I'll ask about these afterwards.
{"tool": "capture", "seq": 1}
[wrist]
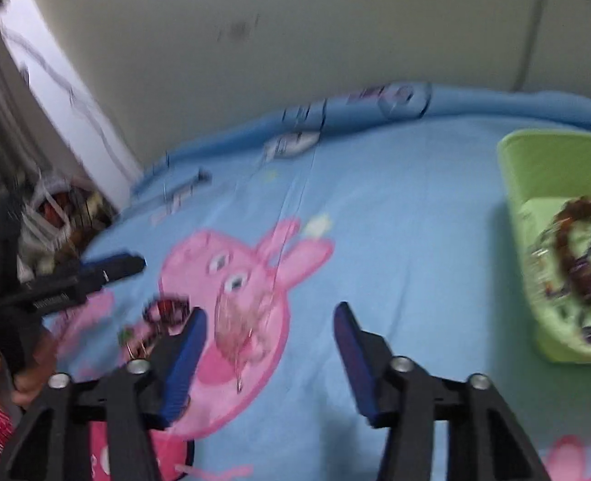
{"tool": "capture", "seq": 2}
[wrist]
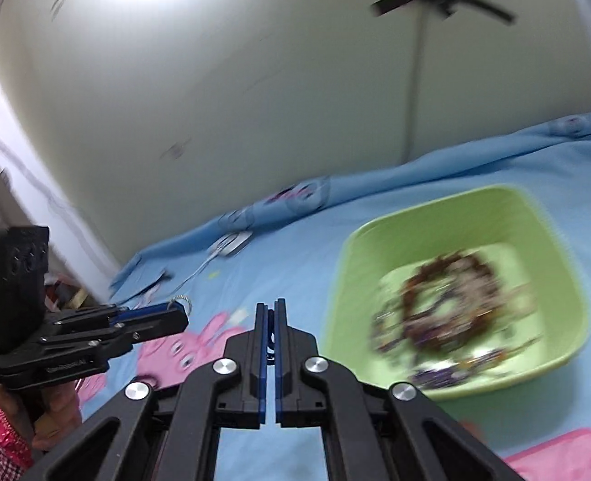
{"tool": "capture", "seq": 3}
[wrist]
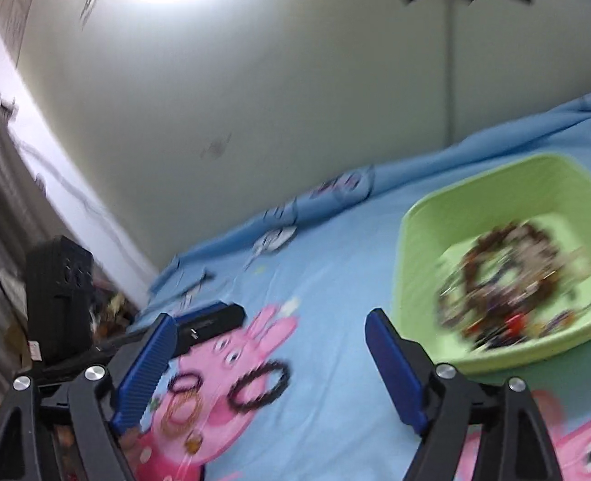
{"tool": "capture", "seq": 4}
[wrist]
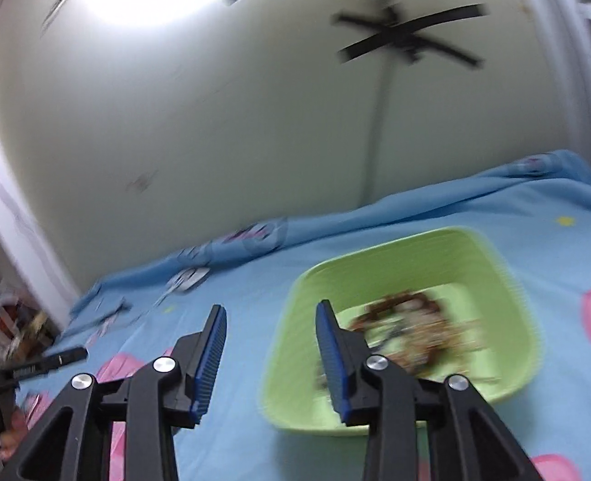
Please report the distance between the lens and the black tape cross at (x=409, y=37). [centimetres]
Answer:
roughly 27.4 cm
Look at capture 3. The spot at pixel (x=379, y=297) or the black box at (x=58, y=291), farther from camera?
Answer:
the spot at pixel (x=379, y=297)
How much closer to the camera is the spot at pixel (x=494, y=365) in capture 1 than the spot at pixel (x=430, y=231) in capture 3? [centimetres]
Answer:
13.3 cm
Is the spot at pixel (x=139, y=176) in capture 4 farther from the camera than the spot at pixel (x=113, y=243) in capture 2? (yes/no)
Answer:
no
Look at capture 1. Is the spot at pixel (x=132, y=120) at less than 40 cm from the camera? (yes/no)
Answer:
no
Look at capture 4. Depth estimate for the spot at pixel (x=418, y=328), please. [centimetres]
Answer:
roughly 20.3 cm
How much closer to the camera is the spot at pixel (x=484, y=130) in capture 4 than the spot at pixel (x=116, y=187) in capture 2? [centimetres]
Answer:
28.1 cm
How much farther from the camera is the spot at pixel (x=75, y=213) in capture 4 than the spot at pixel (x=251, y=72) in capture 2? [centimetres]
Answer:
20.4 cm
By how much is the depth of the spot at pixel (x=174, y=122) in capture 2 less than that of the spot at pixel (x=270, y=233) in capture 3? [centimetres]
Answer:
10.9 cm
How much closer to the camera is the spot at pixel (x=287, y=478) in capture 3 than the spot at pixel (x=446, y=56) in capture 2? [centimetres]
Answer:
11.9 cm
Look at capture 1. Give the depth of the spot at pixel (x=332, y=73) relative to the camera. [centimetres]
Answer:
roughly 34.7 cm
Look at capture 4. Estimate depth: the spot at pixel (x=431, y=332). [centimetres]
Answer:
roughly 19.0 cm
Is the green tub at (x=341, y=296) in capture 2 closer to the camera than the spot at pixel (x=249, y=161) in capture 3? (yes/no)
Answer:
yes
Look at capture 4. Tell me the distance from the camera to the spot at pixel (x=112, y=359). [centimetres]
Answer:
roughly 35.6 cm
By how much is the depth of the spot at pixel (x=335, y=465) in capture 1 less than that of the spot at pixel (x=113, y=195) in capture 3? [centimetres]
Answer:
62.8 cm
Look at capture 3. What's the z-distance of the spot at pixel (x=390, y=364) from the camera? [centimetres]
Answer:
roughly 8.9 cm
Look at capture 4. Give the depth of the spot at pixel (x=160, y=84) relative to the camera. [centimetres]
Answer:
roughly 36.9 cm
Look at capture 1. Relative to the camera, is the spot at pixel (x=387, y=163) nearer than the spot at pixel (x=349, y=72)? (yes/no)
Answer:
yes
